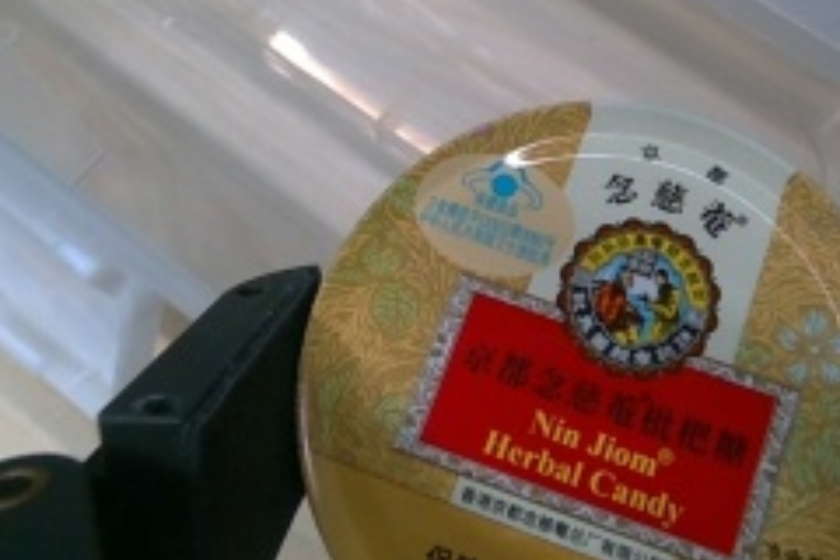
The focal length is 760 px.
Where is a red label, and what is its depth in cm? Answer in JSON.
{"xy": [645, 446], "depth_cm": 7.1}
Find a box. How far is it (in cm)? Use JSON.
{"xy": [190, 22], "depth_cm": 28.7}
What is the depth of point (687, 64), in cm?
28.9
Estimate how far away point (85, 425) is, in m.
0.235
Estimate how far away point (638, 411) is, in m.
0.072
